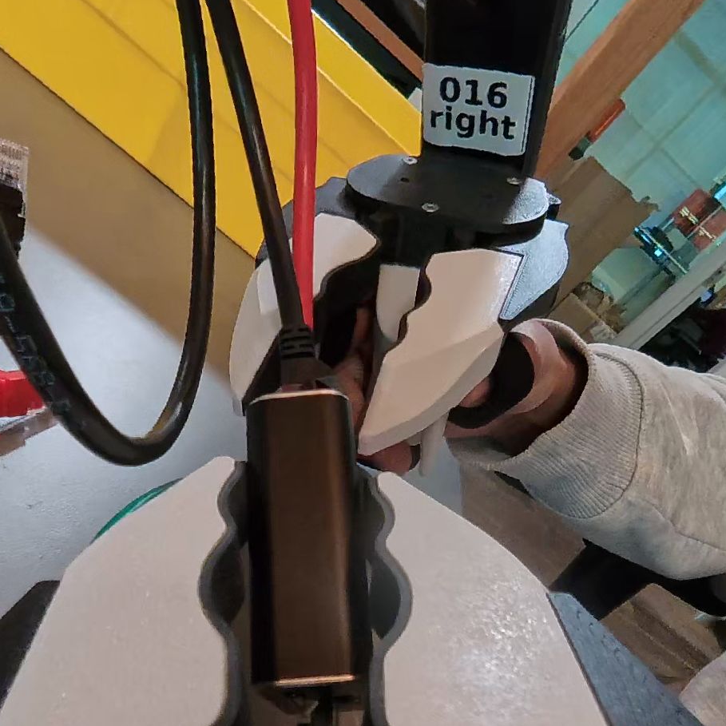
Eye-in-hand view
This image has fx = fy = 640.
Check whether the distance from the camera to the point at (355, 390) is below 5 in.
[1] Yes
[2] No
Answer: [2]
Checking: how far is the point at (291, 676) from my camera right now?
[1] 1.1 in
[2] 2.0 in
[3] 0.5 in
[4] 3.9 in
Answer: [4]
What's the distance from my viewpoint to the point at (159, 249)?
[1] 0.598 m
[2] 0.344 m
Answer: [2]
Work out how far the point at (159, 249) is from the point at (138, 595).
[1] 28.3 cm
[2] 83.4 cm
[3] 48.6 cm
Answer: [1]
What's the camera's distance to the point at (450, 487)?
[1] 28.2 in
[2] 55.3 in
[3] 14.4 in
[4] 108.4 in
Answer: [3]
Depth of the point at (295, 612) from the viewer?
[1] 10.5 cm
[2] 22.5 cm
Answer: [1]
